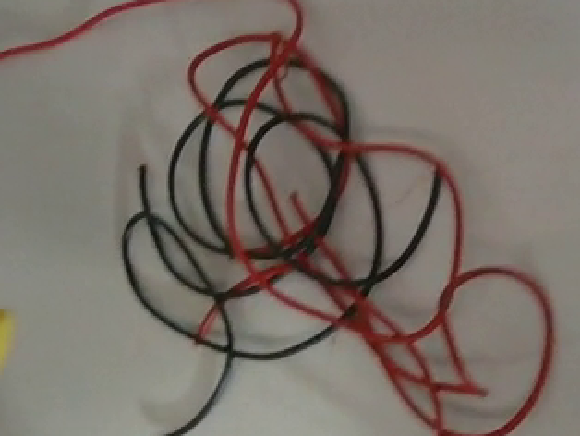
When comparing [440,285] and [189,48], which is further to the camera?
[189,48]

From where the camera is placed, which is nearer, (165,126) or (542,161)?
(542,161)

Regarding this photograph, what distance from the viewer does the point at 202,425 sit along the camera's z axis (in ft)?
1.055

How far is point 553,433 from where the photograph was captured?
259 mm

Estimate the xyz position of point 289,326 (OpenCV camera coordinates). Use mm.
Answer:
(0, 46, 305)

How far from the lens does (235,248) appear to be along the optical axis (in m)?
0.299

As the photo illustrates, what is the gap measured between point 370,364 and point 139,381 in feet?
0.371

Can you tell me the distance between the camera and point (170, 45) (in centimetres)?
33.6

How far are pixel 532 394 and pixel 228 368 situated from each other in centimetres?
12.7

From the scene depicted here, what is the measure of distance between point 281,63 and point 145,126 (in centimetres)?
7.6

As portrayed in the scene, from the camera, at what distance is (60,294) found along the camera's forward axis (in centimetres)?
35.8

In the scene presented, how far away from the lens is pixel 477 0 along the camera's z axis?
278mm

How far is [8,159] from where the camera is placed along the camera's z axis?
37.5 cm

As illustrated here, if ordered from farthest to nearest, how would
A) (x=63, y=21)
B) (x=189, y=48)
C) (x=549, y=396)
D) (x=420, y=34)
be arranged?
(x=63, y=21)
(x=189, y=48)
(x=420, y=34)
(x=549, y=396)

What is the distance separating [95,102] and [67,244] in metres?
0.070

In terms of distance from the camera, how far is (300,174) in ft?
1.005

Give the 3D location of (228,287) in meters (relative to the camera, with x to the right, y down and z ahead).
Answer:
(-0.027, 0.030, 0.318)

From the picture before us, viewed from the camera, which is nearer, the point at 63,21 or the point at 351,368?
the point at 351,368

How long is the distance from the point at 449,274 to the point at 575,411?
6.8 cm

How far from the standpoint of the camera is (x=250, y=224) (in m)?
0.315

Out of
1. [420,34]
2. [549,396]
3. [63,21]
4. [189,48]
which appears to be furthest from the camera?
[63,21]

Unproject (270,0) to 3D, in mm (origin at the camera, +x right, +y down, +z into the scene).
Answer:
(-8, -93, 316)

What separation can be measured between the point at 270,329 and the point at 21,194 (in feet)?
0.500
